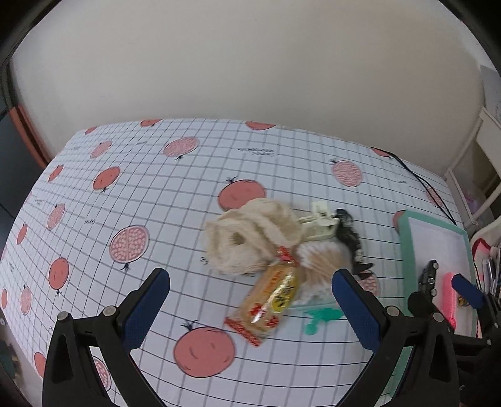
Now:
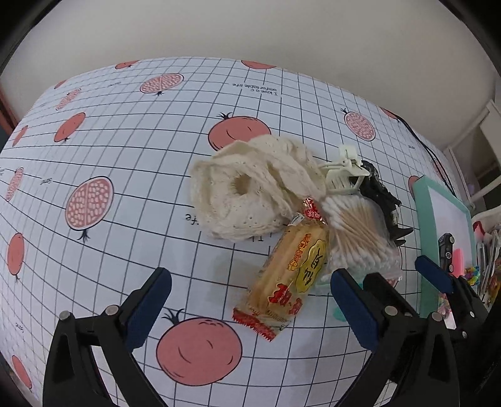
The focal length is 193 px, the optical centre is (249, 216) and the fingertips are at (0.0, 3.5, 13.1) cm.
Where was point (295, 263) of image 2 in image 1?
[268, 290]
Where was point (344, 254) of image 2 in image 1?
[311, 286]
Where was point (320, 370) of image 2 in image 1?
[297, 376]
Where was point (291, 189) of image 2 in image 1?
[271, 241]
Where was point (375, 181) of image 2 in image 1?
[346, 226]
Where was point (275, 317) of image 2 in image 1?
[258, 328]
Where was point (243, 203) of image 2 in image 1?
[238, 251]
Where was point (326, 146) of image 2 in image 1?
[311, 199]
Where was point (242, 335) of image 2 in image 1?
[236, 341]
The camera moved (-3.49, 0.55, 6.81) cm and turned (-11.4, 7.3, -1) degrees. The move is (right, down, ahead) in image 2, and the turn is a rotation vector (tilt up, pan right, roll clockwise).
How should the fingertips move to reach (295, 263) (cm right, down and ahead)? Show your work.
Same point in image 1: (268, 290)
Lens distortion: small
With the camera's turn undone = (268, 290) rotated by (11.4, -7.3, 1) degrees = (242, 248)
Shift in x = 242 - 295 = -53 px
Pixels from centre = 242 - 249 = -7 px
Depth = (focal length * move right - pixels from centre * move ahead) / shift = (193 * (-3.49) - (-7) * 6.81) / (-53) = (-673.57 - (-47.67)) / (-53) = -625.9 / (-53) = 11.8 cm
Right of the camera ≈ 2.9 cm
Down from the camera ≈ 3.0 cm
From the fingertips = (right, down, depth) - fingertips = (2.9, 3.0, 11.8) - (0.0, 3.5, 13.1) = (2.9, -0.5, -1.3) cm
Between the fingers? maybe
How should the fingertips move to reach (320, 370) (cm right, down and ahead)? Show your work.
Same point in image 1: (297, 376)
Lens distortion: too large to triangulate
Estimated depth ≈ 12.2 cm
Right of the camera ≈ 6.3 cm
Down from the camera ≈ 13.8 cm
From the fingertips = (right, down, depth) - fingertips = (6.3, 13.8, 12.2) - (0.0, 3.5, 13.1) = (6.3, 10.3, -0.9) cm
Between the fingers? no
